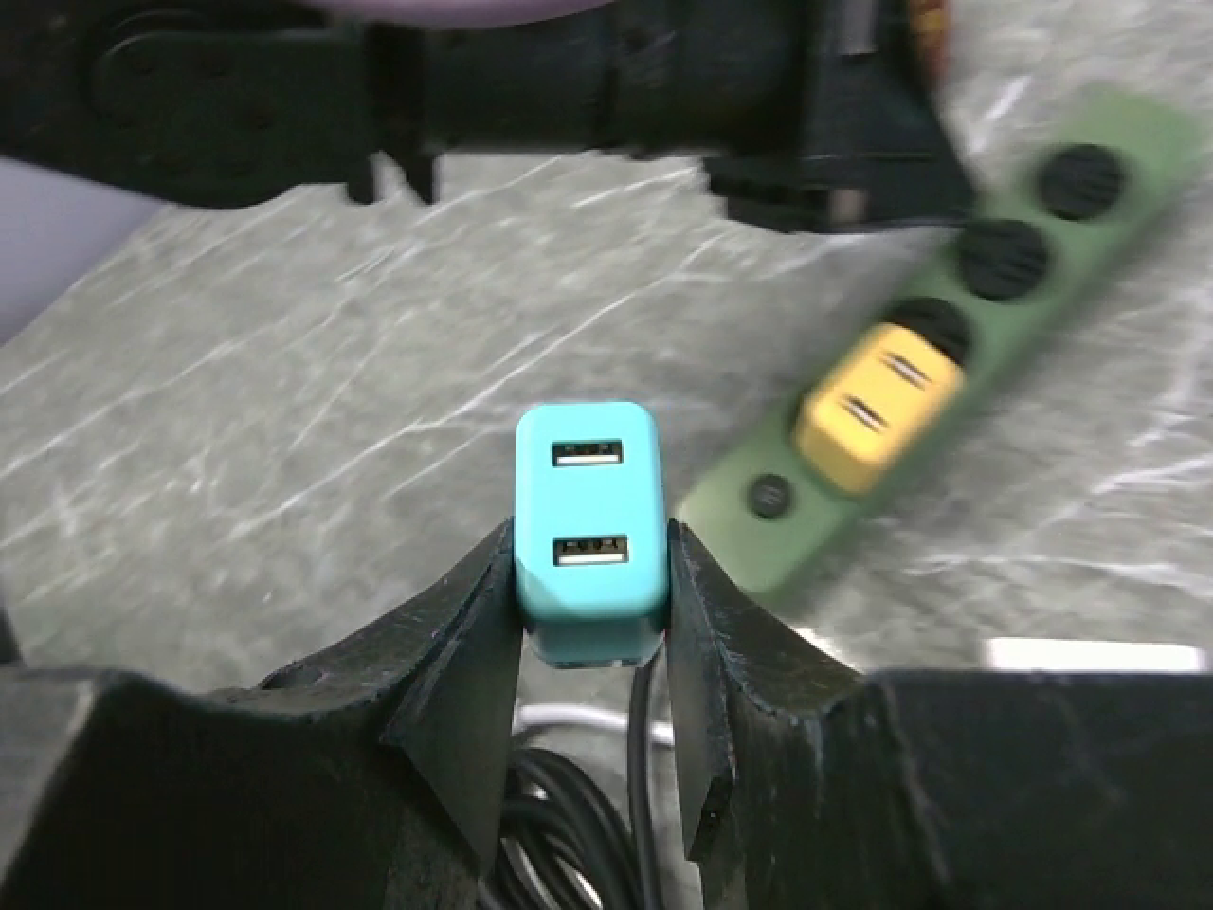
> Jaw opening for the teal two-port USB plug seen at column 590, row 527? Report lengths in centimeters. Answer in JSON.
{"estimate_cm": 2.5}
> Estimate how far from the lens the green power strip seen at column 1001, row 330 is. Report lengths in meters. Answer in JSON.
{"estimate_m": 0.255}
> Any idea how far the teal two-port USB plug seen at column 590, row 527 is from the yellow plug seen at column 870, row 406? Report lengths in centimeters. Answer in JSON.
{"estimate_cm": 13.3}
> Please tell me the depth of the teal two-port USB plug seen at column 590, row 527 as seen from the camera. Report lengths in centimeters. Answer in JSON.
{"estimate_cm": 12.4}
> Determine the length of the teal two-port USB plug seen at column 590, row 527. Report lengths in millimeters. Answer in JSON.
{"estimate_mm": 48}
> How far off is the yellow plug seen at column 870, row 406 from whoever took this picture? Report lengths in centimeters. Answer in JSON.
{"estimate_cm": 22.6}
